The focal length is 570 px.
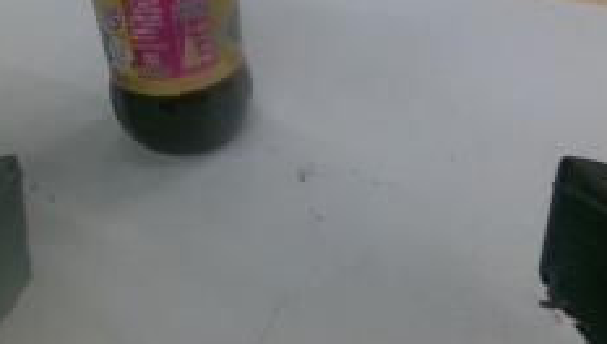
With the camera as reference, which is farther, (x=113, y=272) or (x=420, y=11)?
(x=420, y=11)

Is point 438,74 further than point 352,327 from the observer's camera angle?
Yes

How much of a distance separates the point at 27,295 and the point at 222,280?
70 millimetres

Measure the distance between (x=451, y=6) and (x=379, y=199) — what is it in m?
0.182

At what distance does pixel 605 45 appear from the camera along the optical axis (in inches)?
12.60

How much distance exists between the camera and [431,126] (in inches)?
10.51

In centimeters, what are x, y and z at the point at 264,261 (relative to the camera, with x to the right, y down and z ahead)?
(-1.5, 3.2, 20.7)

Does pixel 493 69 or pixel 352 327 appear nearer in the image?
pixel 352 327

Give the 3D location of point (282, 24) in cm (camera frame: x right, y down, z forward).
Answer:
(-1.4, -9.1, 34.7)

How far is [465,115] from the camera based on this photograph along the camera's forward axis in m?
0.274

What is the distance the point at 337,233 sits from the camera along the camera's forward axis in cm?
21.7

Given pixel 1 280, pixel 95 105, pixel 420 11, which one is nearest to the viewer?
pixel 1 280

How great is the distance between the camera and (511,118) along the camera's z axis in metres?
0.271

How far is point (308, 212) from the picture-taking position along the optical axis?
8.88 inches

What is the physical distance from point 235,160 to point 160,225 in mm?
48

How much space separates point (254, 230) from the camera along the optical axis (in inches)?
8.59

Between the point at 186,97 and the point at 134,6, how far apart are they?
4.3 centimetres

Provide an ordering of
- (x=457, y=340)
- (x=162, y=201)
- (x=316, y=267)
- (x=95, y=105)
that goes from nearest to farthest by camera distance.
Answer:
(x=457, y=340) → (x=316, y=267) → (x=162, y=201) → (x=95, y=105)

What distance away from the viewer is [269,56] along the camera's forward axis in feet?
1.045

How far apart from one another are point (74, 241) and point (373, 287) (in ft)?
0.372

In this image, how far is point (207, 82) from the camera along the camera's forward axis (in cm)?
22.8

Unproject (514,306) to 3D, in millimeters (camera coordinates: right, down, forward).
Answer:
(67, 43, 194)
